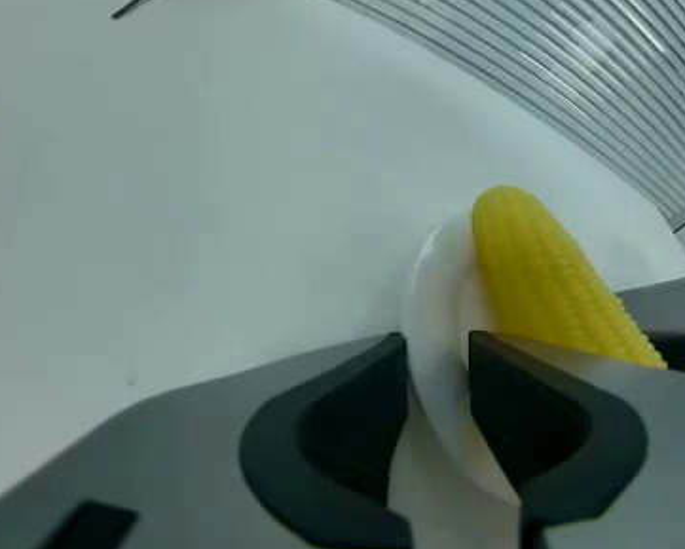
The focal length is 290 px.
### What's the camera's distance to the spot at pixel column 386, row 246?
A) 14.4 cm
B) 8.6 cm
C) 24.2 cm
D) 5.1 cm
A

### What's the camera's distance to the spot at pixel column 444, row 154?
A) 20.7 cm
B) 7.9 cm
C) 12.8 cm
A

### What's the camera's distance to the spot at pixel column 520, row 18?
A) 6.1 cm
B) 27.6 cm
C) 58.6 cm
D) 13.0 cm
B

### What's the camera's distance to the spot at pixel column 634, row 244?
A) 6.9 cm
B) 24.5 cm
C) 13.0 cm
B

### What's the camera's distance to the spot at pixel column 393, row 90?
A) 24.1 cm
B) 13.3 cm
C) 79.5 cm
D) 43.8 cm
A

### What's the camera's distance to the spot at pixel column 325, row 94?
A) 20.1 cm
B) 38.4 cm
A

